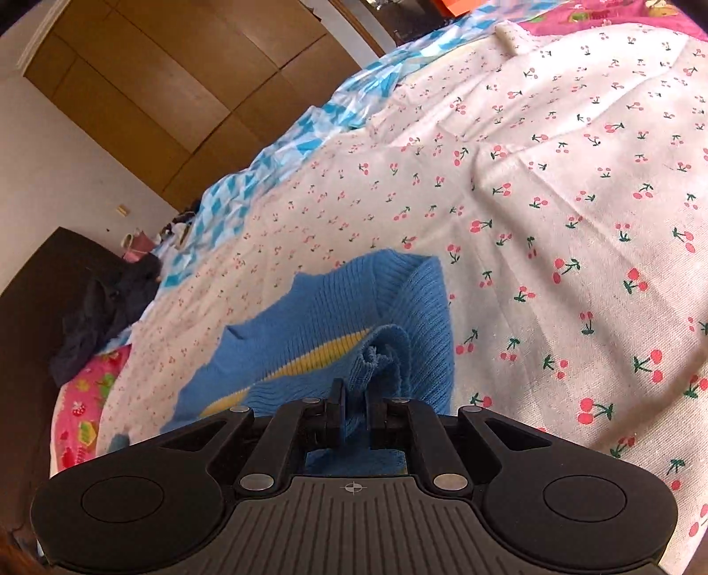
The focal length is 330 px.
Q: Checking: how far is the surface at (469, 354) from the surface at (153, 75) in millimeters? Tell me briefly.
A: Straight line: 2460 mm.
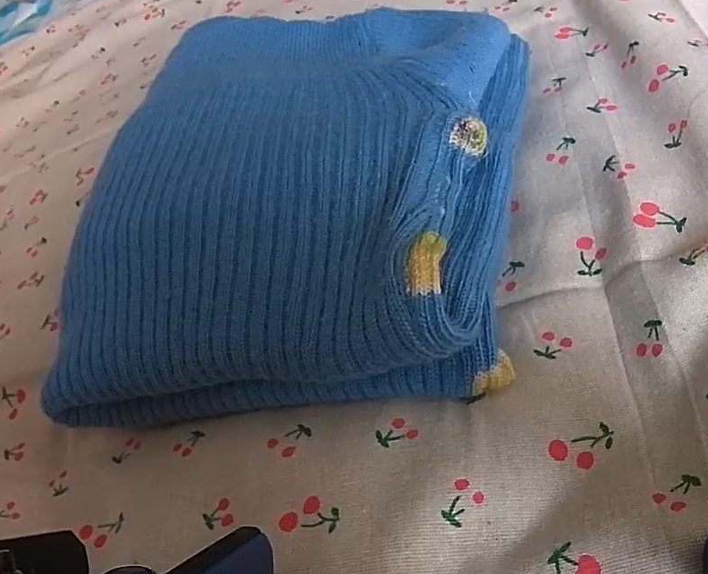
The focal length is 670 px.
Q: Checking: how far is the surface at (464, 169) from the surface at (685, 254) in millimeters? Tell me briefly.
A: Straight line: 72 mm.
